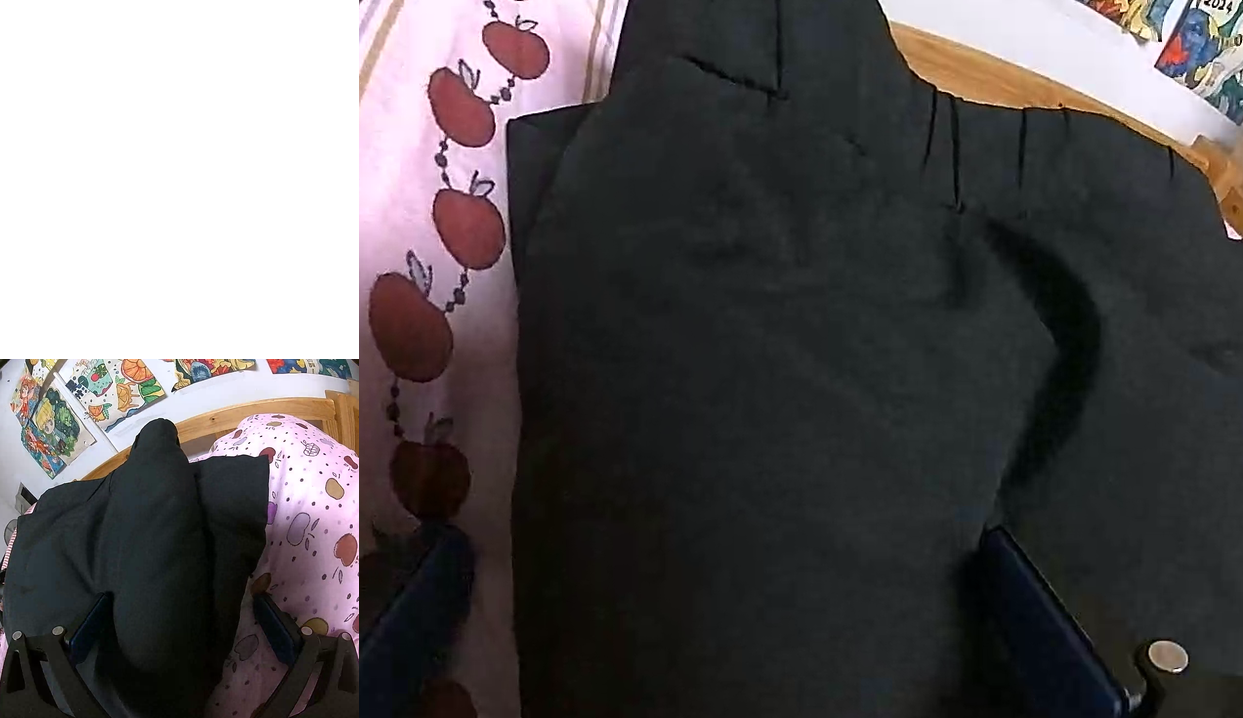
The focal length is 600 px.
Q: Tell me the distance from the viewpoint to the surface at (1031,674). Reply in plain English.
A: About 8.5 cm.
Q: When you look at this photo, can you tell me which of the two, the surface at (560,177) or the surface at (1081,68), is positioned farther away from the camera that took it? Reply in plain English.
A: That would be the surface at (1081,68).
Q: Compute the depth of the surface at (380,677) in camera coordinates. Reply in plain English.
A: I'd estimate 5.8 cm.
Q: Which is the more distant of the surface at (935,62) and the surface at (535,113)? Reply in plain English.
A: The surface at (935,62) sits farther back.
Q: Let me know the depth of the surface at (1137,79). Reply in plain English.
A: 59.8 cm, roughly.
